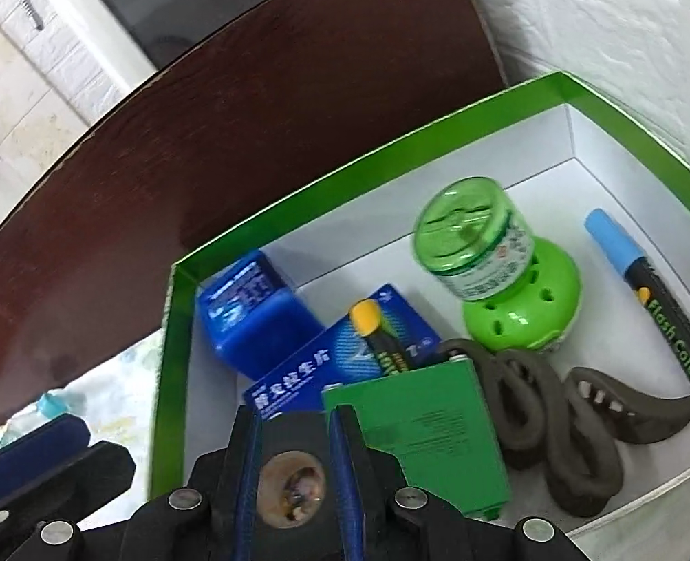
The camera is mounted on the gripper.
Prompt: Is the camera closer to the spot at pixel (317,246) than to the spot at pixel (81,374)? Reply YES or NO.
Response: YES.

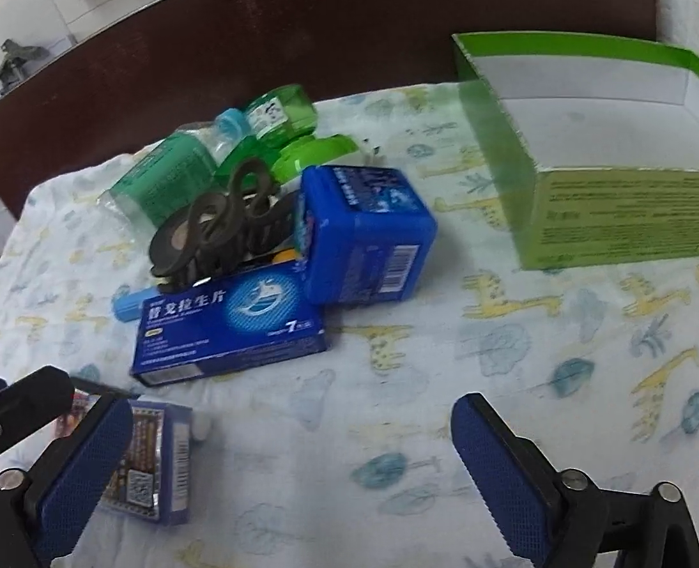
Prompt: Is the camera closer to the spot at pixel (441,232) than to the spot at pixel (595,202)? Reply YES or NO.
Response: NO.

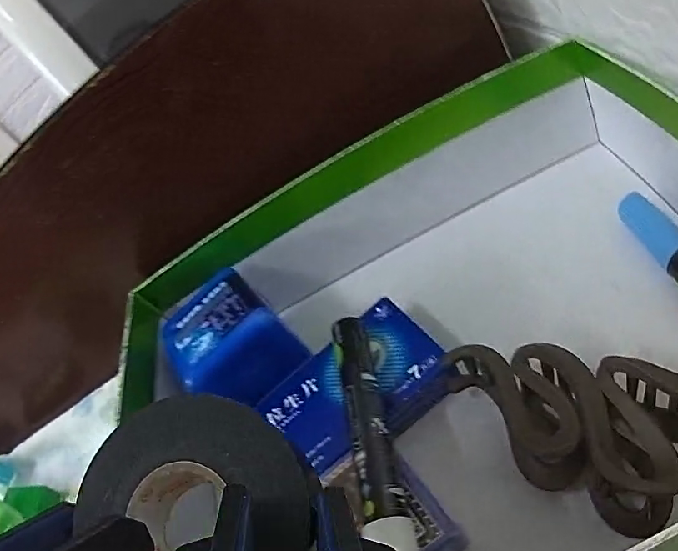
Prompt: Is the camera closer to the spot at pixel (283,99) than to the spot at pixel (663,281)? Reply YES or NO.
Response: NO.

